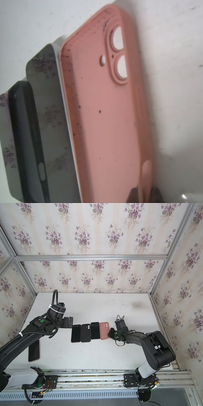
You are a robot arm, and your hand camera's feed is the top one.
1. Tell which is farther away: the point at (71, 134) or the point at (119, 102).
the point at (71, 134)
2. Does the point at (13, 12) appear closer to the camera than the empty pink phone case located at (110, 118) in this picture?
no
3. Let me know how far beyond the point at (71, 98) the point at (14, 162) sits along the viewing direction. Answer in millimetres. Roughly is fine.
119 mm
4. What's the depth of the point at (34, 81) in this frame? Answer in millimetres. Roughly is fine.
186 mm
5. From where this photo was taken, how far away is the point at (172, 116)? Answer in millimetres. Roughly is fine.
79 mm
